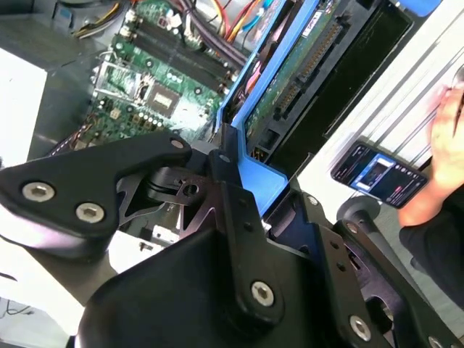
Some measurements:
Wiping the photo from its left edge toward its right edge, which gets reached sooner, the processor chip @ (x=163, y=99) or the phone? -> the processor chip
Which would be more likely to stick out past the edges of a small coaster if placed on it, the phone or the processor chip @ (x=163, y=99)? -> the phone
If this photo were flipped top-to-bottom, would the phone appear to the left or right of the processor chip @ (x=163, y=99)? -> right
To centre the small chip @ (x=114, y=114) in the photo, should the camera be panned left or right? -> left
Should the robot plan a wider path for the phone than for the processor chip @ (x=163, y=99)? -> yes
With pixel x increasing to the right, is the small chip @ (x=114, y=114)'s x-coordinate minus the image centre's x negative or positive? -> negative
